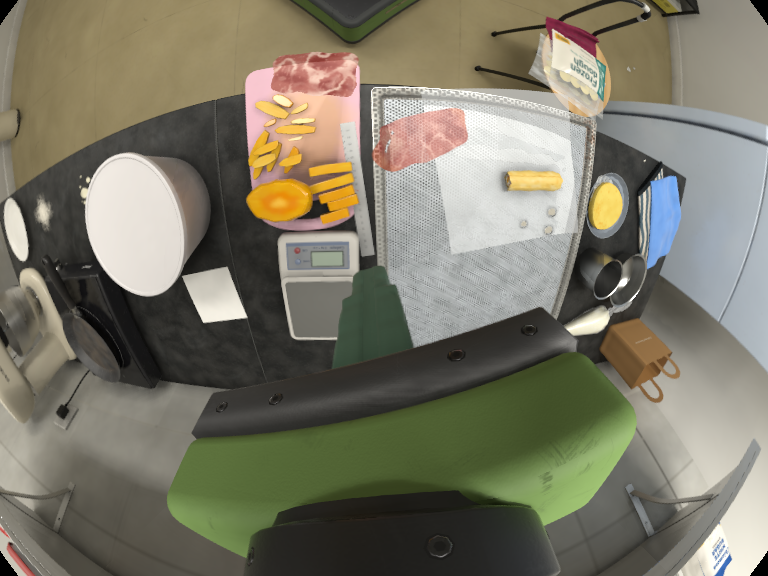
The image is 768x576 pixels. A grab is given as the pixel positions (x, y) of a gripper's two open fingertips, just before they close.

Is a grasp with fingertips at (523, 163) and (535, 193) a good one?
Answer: Yes

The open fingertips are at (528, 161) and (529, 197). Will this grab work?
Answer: Yes

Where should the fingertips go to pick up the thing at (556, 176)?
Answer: [[531, 194], [532, 163]]

